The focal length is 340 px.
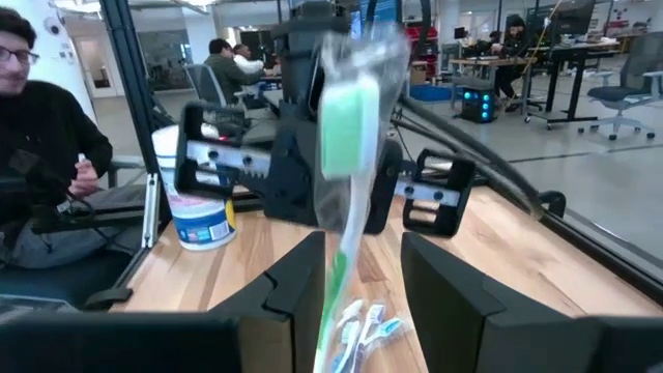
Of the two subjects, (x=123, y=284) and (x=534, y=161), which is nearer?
(x=123, y=284)

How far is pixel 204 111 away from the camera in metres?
0.203

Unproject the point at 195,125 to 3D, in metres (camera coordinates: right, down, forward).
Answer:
(-0.083, -0.038, 0.203)

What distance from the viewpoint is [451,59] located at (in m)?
5.412

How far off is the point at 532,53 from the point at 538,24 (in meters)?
0.366

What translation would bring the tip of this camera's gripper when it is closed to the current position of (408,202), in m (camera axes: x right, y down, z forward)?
(0.043, -0.008, 0.126)

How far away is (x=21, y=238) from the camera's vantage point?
1.101 metres

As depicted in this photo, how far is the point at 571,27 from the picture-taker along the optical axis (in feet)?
14.654

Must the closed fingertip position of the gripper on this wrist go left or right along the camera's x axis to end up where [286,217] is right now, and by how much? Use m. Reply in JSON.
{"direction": "left", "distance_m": 0.037}

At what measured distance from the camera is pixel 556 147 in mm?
3978

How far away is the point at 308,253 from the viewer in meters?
0.087

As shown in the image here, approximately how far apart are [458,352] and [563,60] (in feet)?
18.914

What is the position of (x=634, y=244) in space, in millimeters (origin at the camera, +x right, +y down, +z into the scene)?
(1962, 363, 2160)

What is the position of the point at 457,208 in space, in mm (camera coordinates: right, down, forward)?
(84, 14, 225)

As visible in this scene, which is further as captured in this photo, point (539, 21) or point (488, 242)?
point (539, 21)

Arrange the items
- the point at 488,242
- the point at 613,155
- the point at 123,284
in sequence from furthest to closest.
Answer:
1. the point at 613,155
2. the point at 488,242
3. the point at 123,284

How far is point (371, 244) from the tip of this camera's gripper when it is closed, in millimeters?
500

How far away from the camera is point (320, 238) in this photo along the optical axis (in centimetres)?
10.0

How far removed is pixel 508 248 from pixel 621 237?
2.345 metres

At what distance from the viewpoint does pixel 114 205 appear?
0.776m

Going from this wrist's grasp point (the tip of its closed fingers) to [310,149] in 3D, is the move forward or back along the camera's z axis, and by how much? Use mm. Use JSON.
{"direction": "forward", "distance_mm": 83}

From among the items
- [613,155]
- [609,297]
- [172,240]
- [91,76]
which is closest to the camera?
[609,297]

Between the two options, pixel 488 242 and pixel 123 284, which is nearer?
pixel 123 284

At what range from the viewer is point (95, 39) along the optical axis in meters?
4.411

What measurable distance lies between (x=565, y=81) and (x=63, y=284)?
6.368 metres

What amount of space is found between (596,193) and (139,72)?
135.82 inches

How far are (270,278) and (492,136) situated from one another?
5094 millimetres
